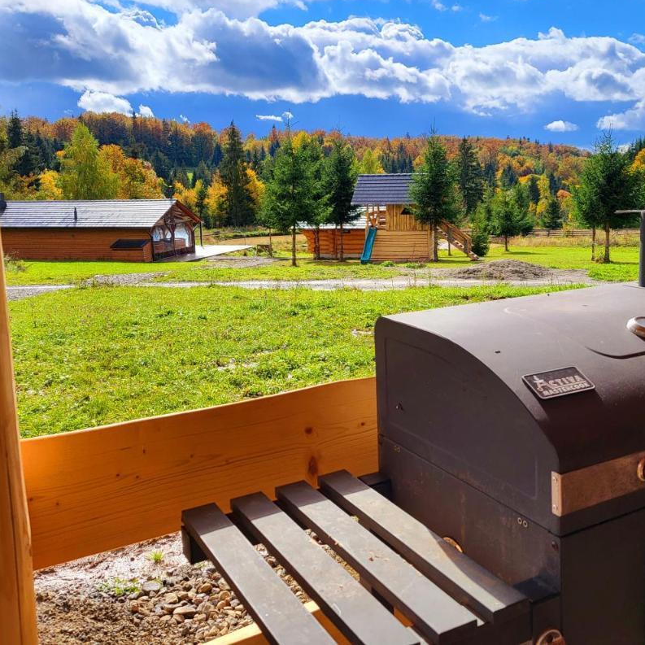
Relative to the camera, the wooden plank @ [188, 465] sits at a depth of 1.85 metres.
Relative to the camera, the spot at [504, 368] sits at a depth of 1.53 metres.
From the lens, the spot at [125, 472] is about 1.79 metres away.
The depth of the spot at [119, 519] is 1.80 metres.
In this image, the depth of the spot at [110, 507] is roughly 1.79 metres.
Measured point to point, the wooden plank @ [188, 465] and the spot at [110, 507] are 0.19 metres apart.
